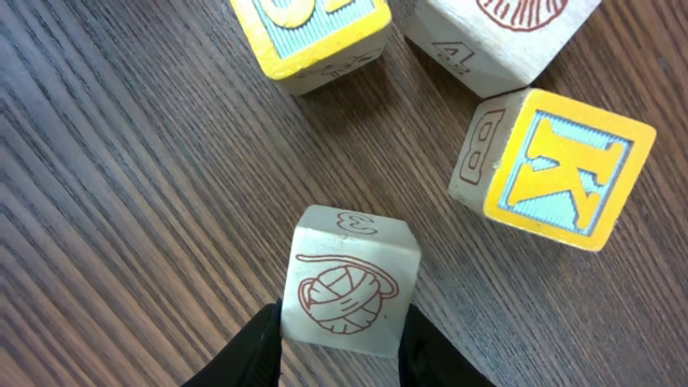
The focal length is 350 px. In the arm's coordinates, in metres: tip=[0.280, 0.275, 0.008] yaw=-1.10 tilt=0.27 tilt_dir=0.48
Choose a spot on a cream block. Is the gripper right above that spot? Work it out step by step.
Cream block: pixel (349, 282)
Going straight down, the gripper lands at: (340, 320)
Error right in the picture: about 0.003 m
Error up in the picture: about 0.014 m
Picture right, in the arm's axes = (cos(yaw), sin(yaw)) = (cos(-1.10), sin(-1.10)) = (0.454, -0.891)
Picture up, in the arm's axes = (-sin(yaw), cos(yaw)) = (0.891, 0.454)
Move = error right * picture right + error up * picture up = 0.003 * (0.454, -0.891) + 0.014 * (0.891, 0.454) = (0.014, 0.004) m
Target = tip + move = (0.280, 0.275) + (0.014, 0.004) = (0.294, 0.279) m
Distance to move = sqrt(0.014^2 + 0.004^2) = 0.015 m
Lined up (within 0.02 m)? 0.015 < 0.02, so yes
